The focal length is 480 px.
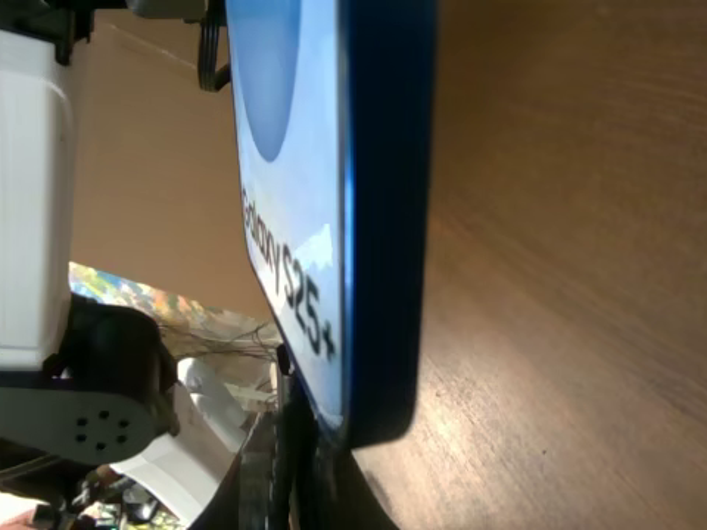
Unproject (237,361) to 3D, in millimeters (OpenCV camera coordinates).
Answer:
(-667, 555, 2702)

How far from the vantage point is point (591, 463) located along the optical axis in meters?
0.373

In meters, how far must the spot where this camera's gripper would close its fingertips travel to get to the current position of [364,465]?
0.548

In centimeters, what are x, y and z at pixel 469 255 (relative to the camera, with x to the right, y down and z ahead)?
(12.9, -1.1, 55.4)

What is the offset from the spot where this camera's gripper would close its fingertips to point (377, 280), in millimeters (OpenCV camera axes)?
(12, -33, -50)

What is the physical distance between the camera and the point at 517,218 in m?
0.512

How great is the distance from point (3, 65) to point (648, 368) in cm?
43.1

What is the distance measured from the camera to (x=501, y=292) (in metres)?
0.498

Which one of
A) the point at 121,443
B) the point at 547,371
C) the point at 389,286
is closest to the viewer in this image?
the point at 389,286

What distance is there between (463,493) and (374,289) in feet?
1.565

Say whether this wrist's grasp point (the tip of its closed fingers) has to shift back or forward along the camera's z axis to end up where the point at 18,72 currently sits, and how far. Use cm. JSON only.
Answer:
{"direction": "forward", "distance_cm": 10.2}

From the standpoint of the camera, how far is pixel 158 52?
2.359 feet

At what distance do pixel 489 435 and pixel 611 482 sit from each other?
0.376 ft

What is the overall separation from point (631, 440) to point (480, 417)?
0.138m

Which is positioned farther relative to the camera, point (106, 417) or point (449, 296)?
point (449, 296)

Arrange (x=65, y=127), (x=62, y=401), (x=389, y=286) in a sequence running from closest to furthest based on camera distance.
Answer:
(x=389, y=286), (x=65, y=127), (x=62, y=401)

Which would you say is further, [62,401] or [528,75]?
[528,75]

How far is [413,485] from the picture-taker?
1.698 ft

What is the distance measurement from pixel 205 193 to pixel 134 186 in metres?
0.121

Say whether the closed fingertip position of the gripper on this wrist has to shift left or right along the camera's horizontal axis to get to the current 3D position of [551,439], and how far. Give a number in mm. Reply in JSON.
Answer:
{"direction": "right", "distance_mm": 170}

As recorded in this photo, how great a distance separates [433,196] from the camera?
647mm

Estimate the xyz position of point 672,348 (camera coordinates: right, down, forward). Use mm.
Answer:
(220, 58, 353)

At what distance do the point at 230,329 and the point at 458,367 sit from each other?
2.378m

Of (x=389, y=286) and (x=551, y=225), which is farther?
(x=551, y=225)

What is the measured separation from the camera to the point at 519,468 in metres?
0.420

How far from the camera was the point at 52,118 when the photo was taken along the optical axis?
20.8 centimetres

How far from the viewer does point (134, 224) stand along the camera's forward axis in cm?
82.2
